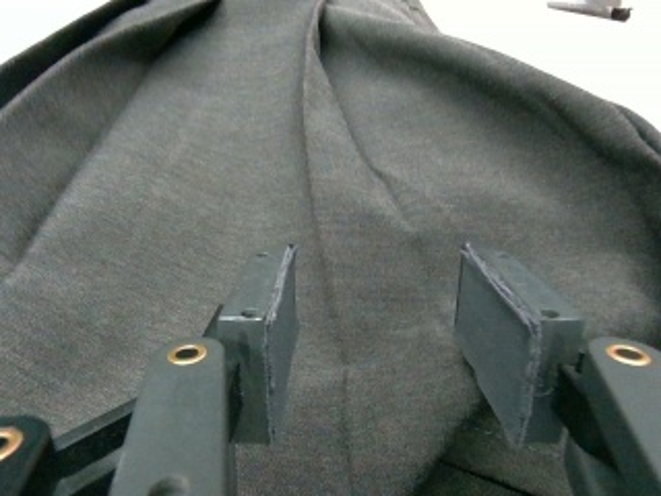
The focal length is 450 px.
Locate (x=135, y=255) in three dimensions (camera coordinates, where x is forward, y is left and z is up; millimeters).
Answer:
(181, 78, -3)

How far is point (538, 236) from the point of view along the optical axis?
6.89 inches

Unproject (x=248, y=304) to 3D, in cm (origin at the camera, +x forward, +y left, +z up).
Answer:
(7.7, 1.4, -1.0)

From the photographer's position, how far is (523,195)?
185 millimetres

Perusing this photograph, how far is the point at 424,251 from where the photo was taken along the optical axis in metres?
0.172

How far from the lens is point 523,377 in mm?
74

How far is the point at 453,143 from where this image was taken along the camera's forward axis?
20.3cm

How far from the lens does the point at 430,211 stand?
0.183 meters

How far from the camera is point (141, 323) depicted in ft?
0.543

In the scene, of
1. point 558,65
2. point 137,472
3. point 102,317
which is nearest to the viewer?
point 137,472

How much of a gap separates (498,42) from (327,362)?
280mm

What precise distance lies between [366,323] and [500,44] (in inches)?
10.13

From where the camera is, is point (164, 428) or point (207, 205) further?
point (207, 205)

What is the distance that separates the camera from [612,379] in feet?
0.196

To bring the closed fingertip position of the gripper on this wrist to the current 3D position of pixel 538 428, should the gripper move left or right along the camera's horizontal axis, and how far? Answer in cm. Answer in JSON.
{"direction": "right", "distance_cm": 2.4}

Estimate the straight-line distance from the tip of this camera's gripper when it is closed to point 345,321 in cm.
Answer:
4.8

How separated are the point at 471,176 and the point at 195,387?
0.529ft

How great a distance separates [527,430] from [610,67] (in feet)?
1.005

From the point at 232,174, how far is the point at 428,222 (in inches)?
3.59

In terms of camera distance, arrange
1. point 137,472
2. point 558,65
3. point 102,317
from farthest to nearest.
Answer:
point 558,65, point 102,317, point 137,472

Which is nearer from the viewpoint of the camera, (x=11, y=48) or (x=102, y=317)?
(x=102, y=317)

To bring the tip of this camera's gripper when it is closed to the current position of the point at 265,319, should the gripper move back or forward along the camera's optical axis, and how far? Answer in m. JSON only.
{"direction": "back", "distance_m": 0.040}

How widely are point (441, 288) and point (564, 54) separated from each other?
23.8 cm

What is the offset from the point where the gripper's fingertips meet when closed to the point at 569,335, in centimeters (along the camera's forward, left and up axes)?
(-4.2, -2.7, -0.7)

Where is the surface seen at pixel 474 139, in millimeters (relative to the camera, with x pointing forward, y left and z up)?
(203, -65, 49)

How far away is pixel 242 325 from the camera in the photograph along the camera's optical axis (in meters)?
0.072

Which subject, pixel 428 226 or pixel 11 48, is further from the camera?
pixel 11 48
